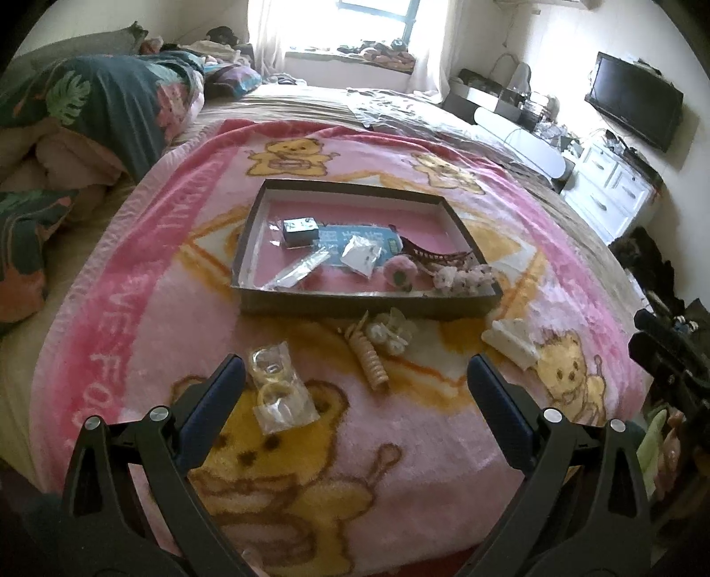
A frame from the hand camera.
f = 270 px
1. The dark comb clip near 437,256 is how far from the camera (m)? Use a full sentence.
The image puts the dark comb clip near 437,256 at a depth of 0.34m.
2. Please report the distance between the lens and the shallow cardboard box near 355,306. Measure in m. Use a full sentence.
Relative to the camera, the shallow cardboard box near 355,306 sits at a depth of 0.26m.
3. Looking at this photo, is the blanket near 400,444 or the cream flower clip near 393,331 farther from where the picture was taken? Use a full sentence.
In terms of distance to the camera, between the blanket near 400,444 and the cream flower clip near 393,331 the larger belongs to the cream flower clip.
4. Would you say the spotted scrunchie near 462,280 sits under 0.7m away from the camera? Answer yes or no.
Yes.
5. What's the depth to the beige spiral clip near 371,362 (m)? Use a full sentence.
The beige spiral clip near 371,362 has a depth from the camera of 0.24m.
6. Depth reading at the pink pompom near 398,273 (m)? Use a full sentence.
The pink pompom near 398,273 appears at a camera distance of 0.30m.
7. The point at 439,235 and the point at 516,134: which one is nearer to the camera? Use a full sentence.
The point at 439,235 and the point at 516,134 differ in depth, and the closer of them is the point at 439,235.
